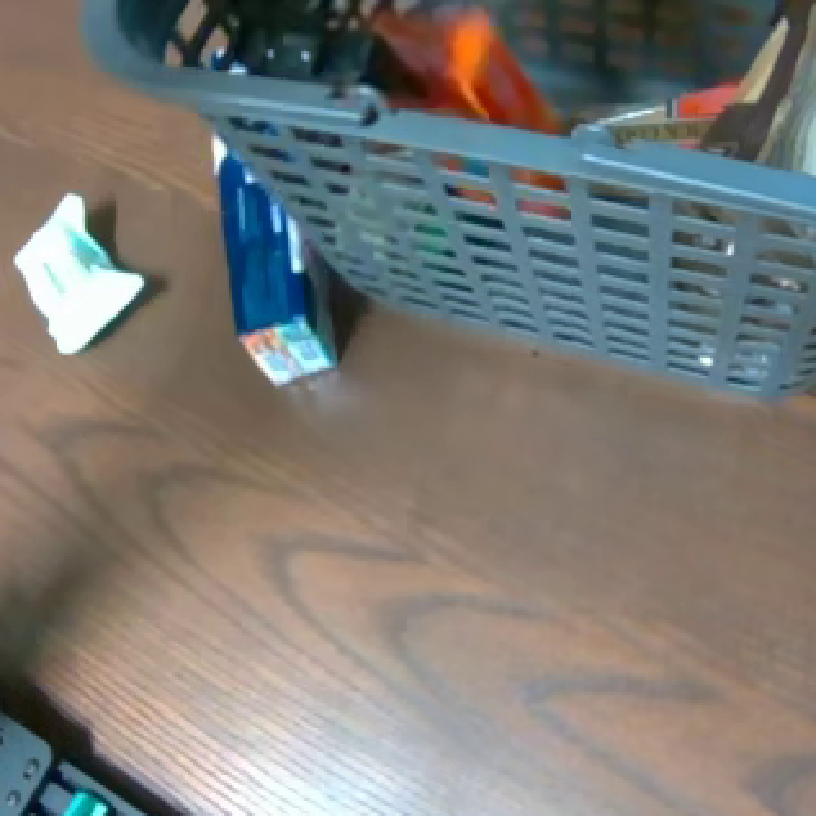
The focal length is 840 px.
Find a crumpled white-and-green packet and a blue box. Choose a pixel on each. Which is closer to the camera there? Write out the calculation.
Crumpled white-and-green packet: at (75, 271), depth ~ 63.5 cm
Blue box: at (271, 268), depth ~ 56.1 cm
Compare the depths: 56.1 < 63.5
Closer: blue box
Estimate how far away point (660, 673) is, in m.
0.493
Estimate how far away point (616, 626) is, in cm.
50.7
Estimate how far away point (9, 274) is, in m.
0.697
